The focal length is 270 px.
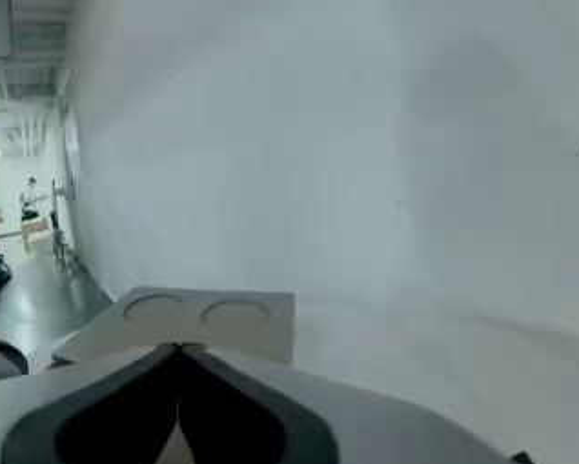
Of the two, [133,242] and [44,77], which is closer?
[133,242]

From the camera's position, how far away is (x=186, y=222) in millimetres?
851

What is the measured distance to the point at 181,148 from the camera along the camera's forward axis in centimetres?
78.4

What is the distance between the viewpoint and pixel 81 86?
1.476 metres

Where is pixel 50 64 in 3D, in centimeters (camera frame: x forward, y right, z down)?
(183.7, -244.6, -186.0)

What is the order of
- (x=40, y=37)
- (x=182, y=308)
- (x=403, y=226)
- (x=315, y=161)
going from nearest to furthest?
1. (x=182, y=308)
2. (x=403, y=226)
3. (x=315, y=161)
4. (x=40, y=37)

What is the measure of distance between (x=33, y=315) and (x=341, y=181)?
2.335 m

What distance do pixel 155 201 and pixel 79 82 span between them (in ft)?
5.217

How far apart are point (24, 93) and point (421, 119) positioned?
437.1 cm

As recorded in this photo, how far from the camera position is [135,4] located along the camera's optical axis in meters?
0.776

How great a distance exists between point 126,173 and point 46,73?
2.879 meters

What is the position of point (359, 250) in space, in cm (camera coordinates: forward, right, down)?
(50.4, 12.2, 3.2)

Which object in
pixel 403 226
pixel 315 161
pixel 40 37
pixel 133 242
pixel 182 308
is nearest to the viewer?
pixel 182 308

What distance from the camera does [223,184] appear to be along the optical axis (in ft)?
2.274

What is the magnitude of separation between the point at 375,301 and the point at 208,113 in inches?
23.19

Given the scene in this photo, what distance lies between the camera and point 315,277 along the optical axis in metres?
0.575

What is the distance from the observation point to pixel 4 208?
2.597 m

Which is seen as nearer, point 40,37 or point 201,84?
point 201,84

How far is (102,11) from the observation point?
1.002 metres

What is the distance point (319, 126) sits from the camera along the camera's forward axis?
1.625ft

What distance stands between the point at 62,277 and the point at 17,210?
1958mm

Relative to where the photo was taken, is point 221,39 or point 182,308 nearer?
point 182,308

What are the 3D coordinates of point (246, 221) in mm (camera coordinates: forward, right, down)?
(667, -101, -26)
